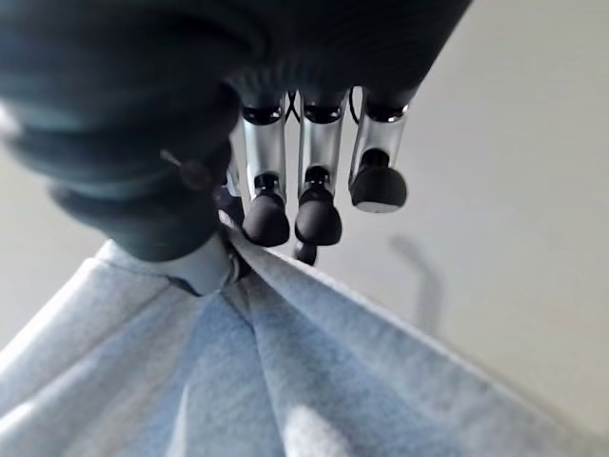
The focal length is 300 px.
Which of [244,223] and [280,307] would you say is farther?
[244,223]

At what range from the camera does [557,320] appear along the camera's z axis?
1.186ft

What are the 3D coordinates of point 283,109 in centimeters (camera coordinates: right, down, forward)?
(-0.3, -5.6, 12.6)

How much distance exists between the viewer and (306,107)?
0.127m

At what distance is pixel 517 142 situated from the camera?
42.2 cm

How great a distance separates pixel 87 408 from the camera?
3.51 inches

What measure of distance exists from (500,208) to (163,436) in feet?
1.550

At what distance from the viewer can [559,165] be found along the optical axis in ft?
1.294

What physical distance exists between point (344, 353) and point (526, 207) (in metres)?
0.437

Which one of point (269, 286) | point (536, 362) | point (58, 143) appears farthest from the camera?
point (536, 362)

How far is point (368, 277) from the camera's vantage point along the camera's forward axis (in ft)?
1.565

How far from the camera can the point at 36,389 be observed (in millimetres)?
88

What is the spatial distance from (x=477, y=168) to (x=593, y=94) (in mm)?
167

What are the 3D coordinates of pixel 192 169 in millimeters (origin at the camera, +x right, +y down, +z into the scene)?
(-22, -16, 67)

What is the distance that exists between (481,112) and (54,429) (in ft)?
1.845

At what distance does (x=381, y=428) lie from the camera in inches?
3.31

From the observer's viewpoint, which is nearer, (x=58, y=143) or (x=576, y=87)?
(x=58, y=143)
